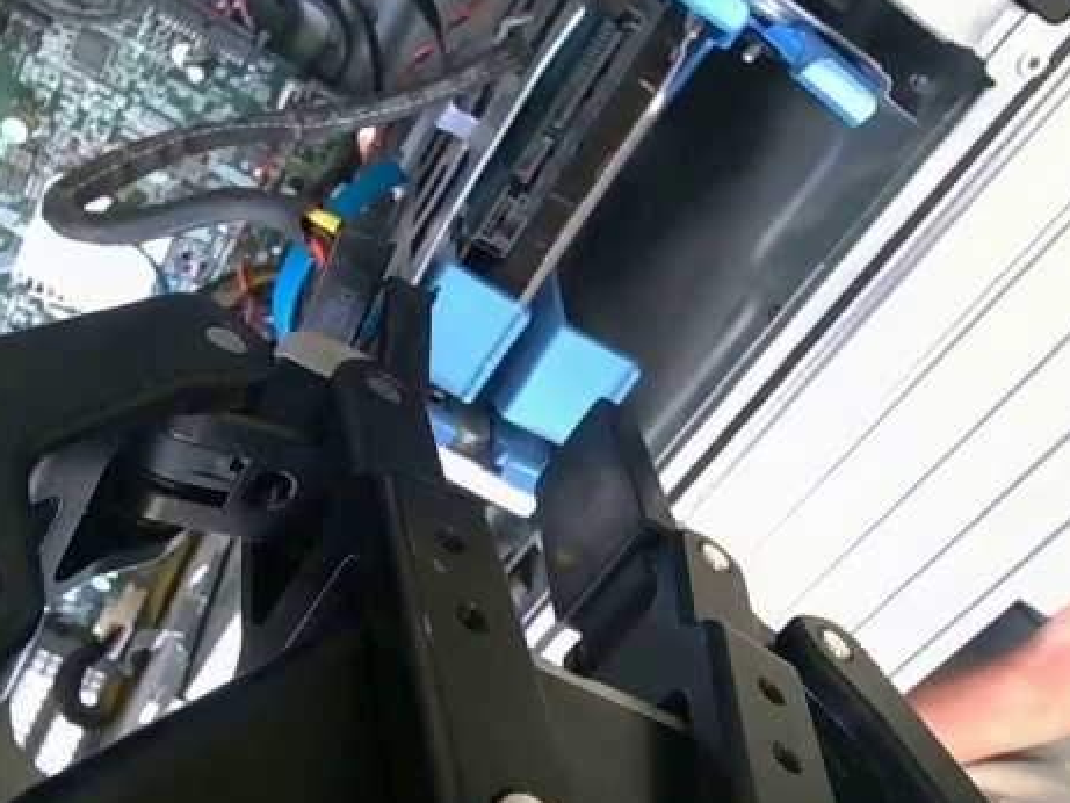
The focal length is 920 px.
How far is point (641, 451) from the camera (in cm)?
14.7
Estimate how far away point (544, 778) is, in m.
0.070
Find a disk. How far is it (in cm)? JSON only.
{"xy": [530, 365], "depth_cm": 20.7}
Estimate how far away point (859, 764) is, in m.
0.104
